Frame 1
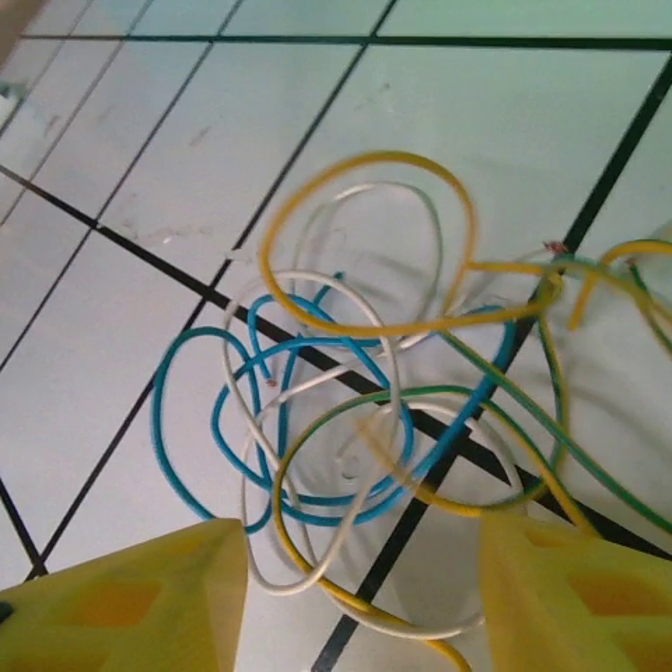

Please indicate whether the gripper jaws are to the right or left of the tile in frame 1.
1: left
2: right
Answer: 2
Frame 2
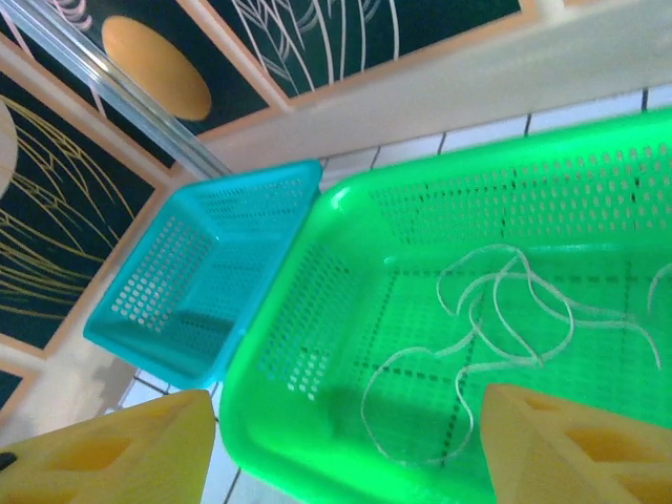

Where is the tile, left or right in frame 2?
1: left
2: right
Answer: 2
